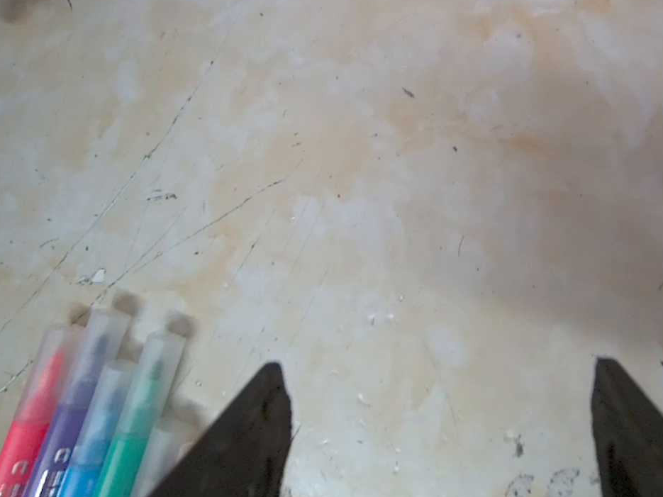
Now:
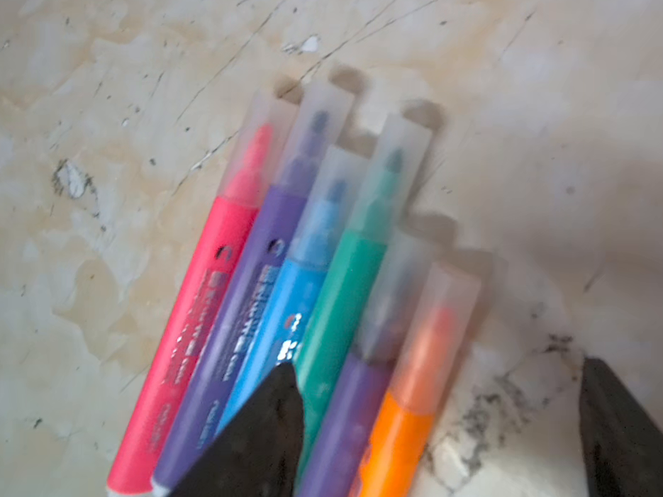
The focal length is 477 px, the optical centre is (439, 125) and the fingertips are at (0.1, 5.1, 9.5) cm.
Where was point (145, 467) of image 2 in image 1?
out of view
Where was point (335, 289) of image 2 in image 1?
[107, 484]
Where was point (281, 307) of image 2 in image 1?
out of view
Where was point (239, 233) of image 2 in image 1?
[32, 448]
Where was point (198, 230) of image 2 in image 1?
out of view
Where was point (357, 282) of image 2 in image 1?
[124, 475]
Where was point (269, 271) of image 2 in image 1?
[57, 476]
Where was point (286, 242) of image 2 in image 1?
[70, 449]
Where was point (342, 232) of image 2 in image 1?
[113, 435]
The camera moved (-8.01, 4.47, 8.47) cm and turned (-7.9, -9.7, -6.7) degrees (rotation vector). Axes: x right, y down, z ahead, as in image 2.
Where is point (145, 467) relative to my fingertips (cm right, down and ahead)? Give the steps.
Same point in image 1: out of view, so can't triangulate
Depth ≈ 15.5 cm
Right of the camera ≈ -9.6 cm
Down from the camera ≈ 10.4 cm
From the fingertips = (right, down, depth) - fingertips = (-9.6, 10.4, 15.5) - (0.1, 5.1, 9.5) = (-9.7, 5.3, 6.0) cm
Between the fingers? no
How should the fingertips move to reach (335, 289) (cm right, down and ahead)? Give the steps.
Same point in image 1: (107, 484)
Lens distortion: small
Without the rotation = (107, 484) rotated by (7.9, 9.7, 6.7) degrees = (206, 334)
Parallax in x = 206 - 335 = -129 px
Pixels from centre = 206 - 439 = -233 px
Depth = (focal length × move right - pixels from centre × move ahead) / parallax = (477 × (-8.01) - (-233) × 8.47) / (-129) = (-3820.77 - (-1973.51)) / (-129) = -1847.26 / (-129) = 14.3 cm
Right of the camera ≈ -3.1 cm
Down from the camera ≈ 4.6 cm
From the fingertips = (right, down, depth) - fingertips = (-3.1, 4.6, 14.3) - (0.1, 5.1, 9.5) = (-3.2, -0.5, 4.8) cm
Between the fingers? no
